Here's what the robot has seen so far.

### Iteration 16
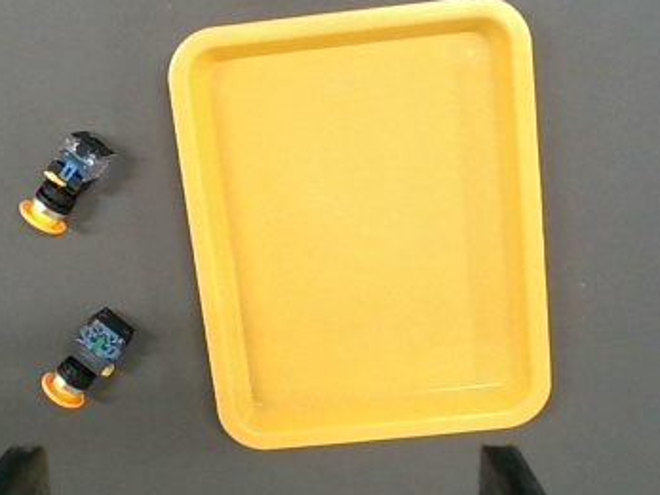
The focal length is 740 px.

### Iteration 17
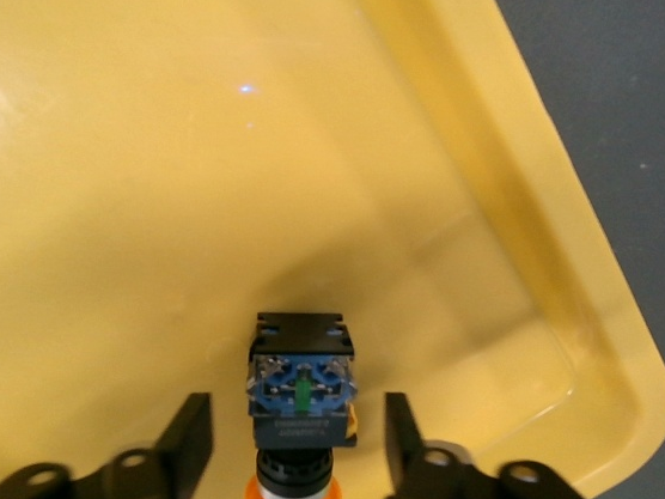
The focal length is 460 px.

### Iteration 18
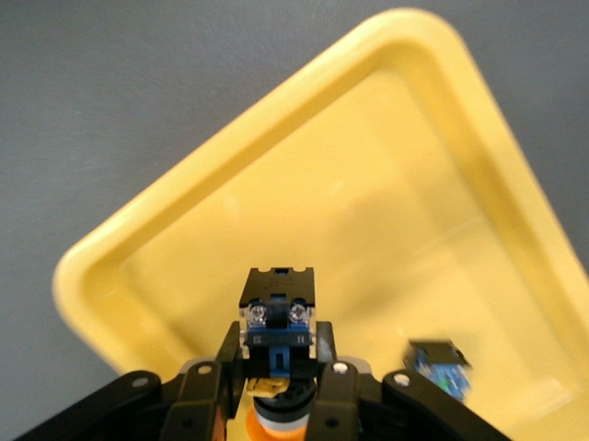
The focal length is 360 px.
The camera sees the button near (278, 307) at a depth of 132 mm.
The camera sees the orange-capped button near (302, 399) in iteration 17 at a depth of 154 mm.
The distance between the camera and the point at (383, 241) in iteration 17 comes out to 172 mm.
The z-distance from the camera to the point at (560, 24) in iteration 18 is 202 mm.
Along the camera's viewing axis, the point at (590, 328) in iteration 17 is 182 mm out.
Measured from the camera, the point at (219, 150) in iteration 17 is 152 mm away.
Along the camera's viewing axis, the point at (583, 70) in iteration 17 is 162 mm out.
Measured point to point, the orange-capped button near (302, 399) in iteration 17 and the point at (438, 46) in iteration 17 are 119 mm apart.
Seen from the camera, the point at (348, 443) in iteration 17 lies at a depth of 161 mm.
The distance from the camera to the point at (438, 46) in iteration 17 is 139 mm.
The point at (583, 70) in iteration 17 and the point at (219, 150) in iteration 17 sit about 127 mm from each other.
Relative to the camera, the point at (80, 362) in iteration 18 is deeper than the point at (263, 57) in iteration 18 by 51 mm.
